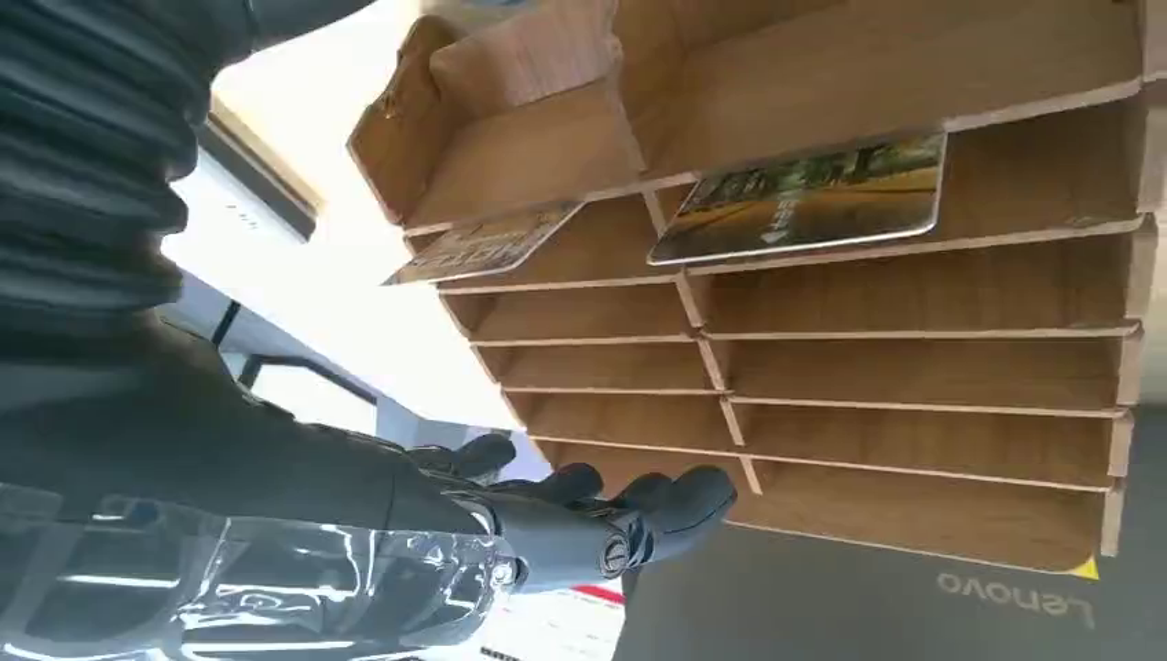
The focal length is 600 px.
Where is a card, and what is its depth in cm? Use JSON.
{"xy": [803, 197], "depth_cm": 11.8}
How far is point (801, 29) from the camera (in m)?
0.151
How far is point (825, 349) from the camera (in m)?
0.182
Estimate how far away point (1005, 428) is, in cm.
16.6
